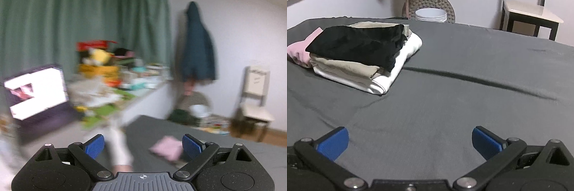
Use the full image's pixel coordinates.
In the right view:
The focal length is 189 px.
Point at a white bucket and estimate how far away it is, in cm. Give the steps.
Location: (430, 15)
Edges: (414, 13), (447, 16)
Span in the image = √((447 − 414)² + (16 − 13)²) = 33 px
Real span ≈ 24.5 cm
Depth = focal length × real span / span in the image = 189 × 24.5 / 33 = 140.3 cm
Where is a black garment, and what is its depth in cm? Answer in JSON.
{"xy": [358, 45], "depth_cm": 37.4}
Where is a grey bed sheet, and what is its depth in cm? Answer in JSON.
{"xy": [459, 84], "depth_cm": 35.5}
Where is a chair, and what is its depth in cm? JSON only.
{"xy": [529, 8], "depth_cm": 108.9}
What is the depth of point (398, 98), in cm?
33.5
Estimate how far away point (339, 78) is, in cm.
37.7
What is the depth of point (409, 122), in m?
0.29
